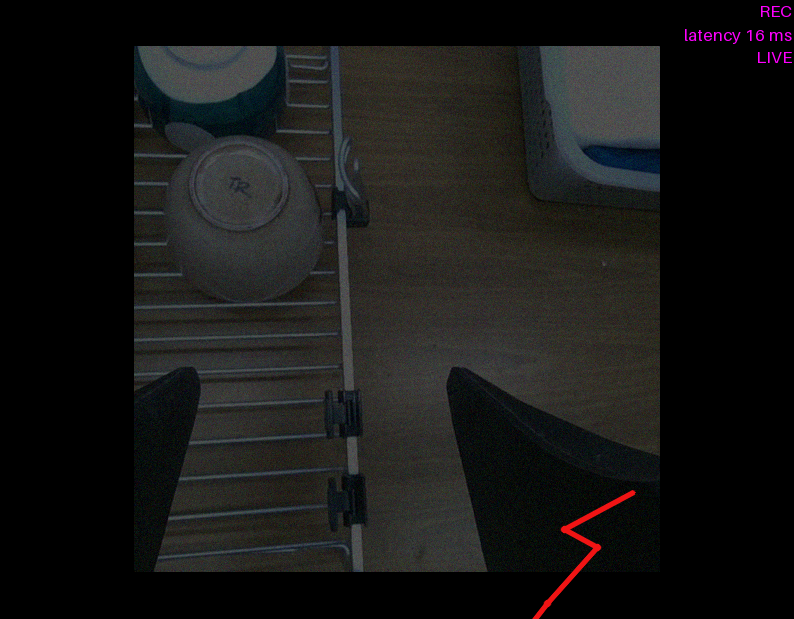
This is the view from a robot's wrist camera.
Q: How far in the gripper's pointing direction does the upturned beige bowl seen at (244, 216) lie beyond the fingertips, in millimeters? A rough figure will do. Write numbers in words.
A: one hundred forty-two millimetres
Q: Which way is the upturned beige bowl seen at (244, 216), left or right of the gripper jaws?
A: left
